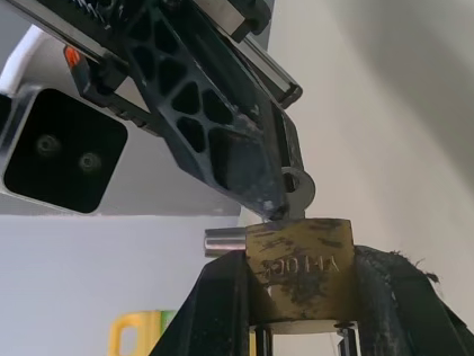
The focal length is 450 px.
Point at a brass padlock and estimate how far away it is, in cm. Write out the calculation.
Position in the image: (302, 261)
Endpoints: (257, 340), (354, 334)
Size in the image = √((354 − 257)² + (340 − 334)²) = 97 px
True size ≈ 2.1 cm
Distance from the camera = focal length × true size ÷ size in the image = 450 × 2.1 ÷ 97 = 9.7 cm
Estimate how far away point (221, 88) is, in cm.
10.5
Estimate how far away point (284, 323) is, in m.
0.09
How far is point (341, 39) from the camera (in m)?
0.33
